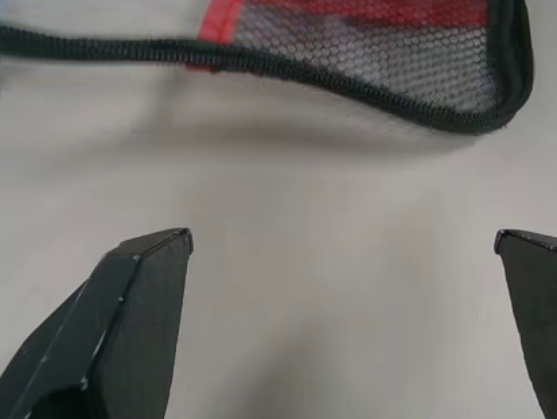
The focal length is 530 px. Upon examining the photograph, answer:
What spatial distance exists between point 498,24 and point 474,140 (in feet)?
0.197

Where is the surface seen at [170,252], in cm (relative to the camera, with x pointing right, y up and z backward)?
(-1.8, -0.7, -9.2)

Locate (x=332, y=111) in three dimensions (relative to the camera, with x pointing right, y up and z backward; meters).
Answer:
(0.021, 0.038, -0.201)

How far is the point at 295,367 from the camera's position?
13.6cm

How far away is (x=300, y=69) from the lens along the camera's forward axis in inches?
6.82

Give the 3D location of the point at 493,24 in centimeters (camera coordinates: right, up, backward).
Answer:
(8.9, 7.7, -21.4)

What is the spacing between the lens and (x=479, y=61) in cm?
20.7

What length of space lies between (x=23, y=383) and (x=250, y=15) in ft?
0.550

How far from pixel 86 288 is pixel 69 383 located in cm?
1.5

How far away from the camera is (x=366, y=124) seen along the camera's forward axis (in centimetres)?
19.7

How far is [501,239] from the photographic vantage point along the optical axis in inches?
4.15

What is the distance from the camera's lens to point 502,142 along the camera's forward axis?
187 millimetres

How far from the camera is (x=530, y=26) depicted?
0.214 meters

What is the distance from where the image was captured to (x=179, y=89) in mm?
215

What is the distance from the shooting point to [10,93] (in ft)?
0.715

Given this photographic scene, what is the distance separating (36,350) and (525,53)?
0.199 m
